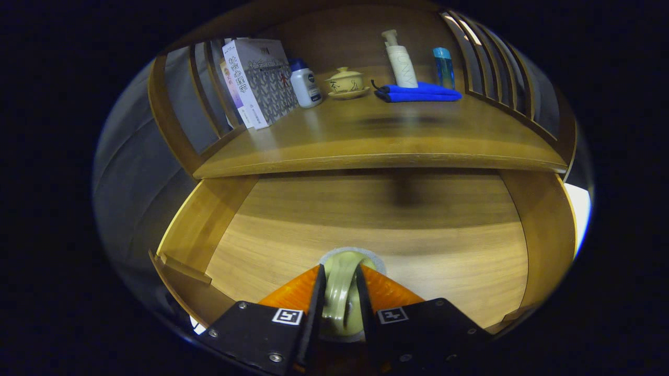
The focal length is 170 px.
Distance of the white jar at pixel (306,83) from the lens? 24.4 centimetres, roughly.
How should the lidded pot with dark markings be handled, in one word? Gently
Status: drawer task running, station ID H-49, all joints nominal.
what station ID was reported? The reported station ID is H-49.
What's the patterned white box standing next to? It's standing next to a white bottle with a dark blue cap and label.
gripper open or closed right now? closed on a pale object
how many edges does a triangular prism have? nine edges
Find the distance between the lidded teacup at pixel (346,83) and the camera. That's 24.6 centimetres.
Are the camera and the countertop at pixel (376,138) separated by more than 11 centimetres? Yes.
